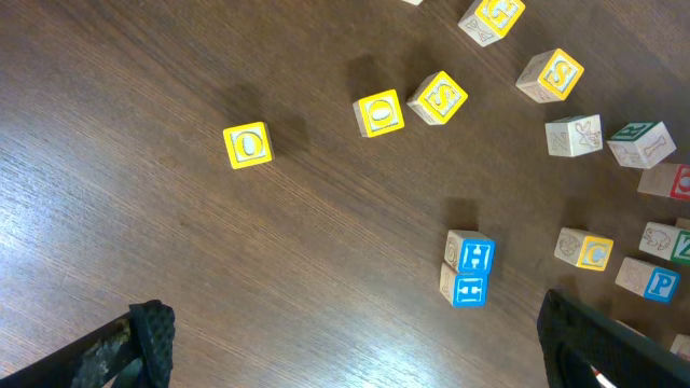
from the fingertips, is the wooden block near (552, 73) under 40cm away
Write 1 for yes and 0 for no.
1

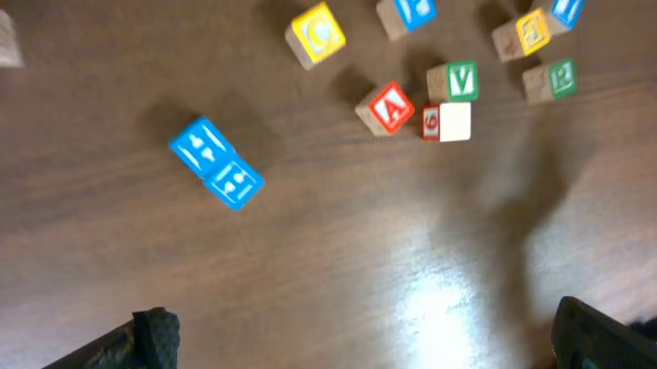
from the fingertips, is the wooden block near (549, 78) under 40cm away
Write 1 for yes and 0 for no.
1

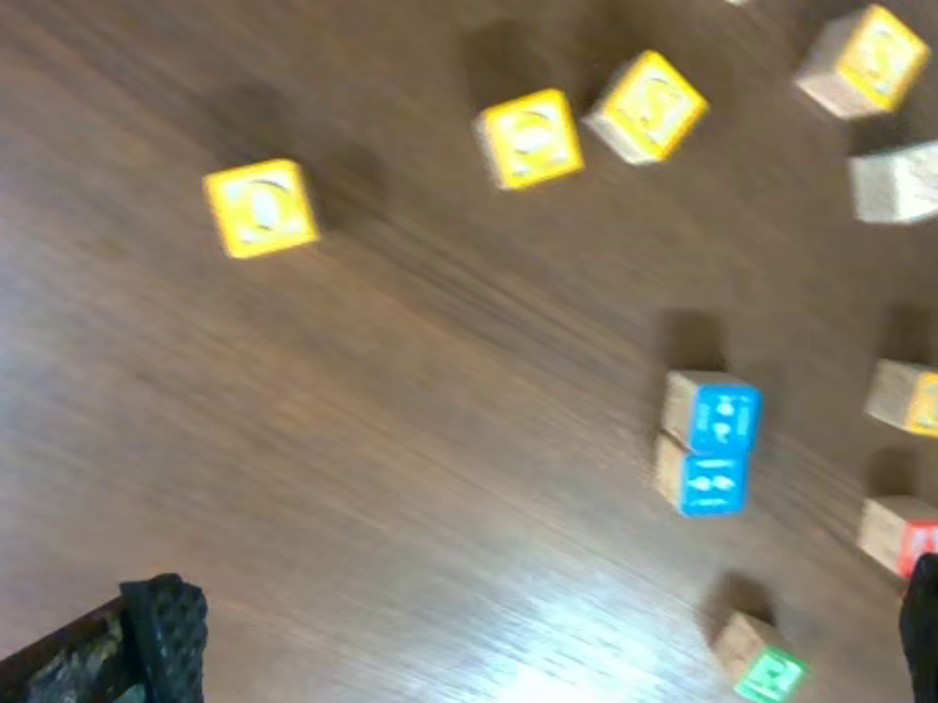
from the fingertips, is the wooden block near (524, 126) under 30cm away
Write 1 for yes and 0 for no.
1

